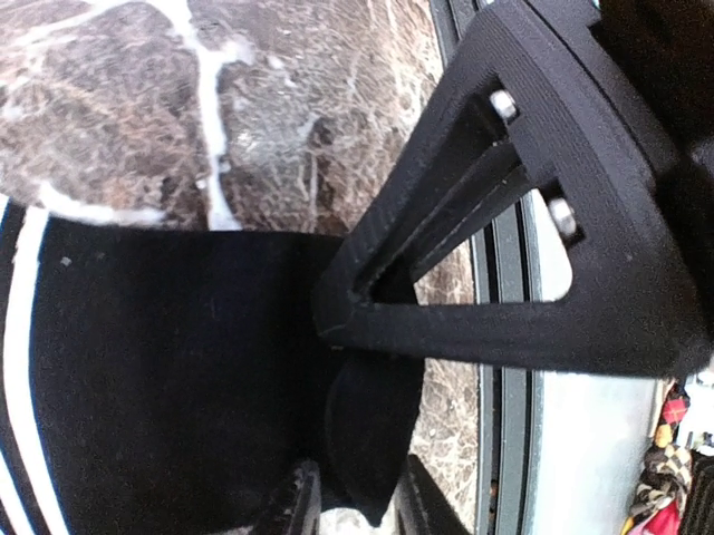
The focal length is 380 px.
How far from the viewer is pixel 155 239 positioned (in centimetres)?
7.9

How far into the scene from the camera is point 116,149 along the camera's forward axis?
0.074 metres

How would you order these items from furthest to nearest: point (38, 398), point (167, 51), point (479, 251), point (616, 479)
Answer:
point (616, 479) > point (479, 251) > point (167, 51) > point (38, 398)

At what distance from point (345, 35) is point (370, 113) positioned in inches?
1.22

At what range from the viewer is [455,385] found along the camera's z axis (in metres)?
0.135

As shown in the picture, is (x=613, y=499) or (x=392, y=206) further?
(x=613, y=499)

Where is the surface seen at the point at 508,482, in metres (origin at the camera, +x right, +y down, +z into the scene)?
(0.079, 0.105, 0.157)

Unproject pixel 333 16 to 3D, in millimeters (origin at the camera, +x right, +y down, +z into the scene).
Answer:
(-5, -88, 114)

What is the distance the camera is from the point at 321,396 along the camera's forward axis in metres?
0.104

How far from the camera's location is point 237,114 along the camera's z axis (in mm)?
92

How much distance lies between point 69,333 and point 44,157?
1.55 inches

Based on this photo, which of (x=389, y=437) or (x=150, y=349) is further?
(x=389, y=437)

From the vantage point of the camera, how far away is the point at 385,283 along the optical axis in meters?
0.088

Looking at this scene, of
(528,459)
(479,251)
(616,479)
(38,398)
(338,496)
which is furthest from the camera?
(616,479)

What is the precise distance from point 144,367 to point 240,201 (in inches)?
1.83

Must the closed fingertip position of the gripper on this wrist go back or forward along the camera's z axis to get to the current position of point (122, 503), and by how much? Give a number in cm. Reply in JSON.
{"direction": "back", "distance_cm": 2.4}

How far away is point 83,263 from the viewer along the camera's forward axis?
0.226 ft

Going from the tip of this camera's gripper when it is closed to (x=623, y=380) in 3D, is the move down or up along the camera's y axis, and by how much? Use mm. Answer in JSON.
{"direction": "down", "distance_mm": 46}

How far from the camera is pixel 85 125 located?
0.069 m

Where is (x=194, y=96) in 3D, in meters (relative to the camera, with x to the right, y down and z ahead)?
(-0.039, -0.044, 0.086)

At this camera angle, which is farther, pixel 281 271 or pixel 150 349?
pixel 281 271

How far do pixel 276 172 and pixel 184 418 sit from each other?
67mm

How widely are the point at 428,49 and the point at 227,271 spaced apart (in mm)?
126

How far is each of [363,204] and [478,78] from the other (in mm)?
59

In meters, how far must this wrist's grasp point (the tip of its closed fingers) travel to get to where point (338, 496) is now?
0.019

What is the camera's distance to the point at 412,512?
0.070 metres

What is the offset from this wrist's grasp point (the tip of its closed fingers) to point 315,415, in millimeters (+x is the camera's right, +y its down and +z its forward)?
(-12, -13, 10)
